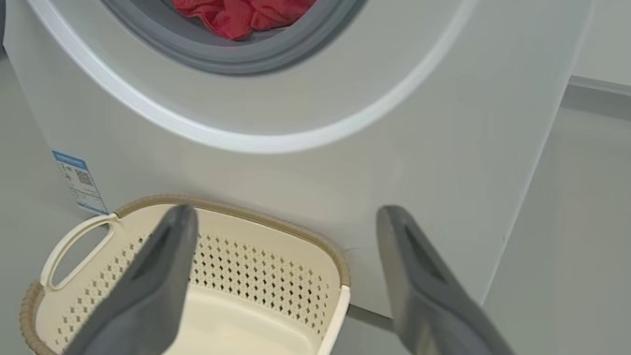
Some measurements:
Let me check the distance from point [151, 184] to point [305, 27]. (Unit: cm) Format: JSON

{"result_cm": 29.7}

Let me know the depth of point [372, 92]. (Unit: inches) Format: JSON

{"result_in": 16.0}

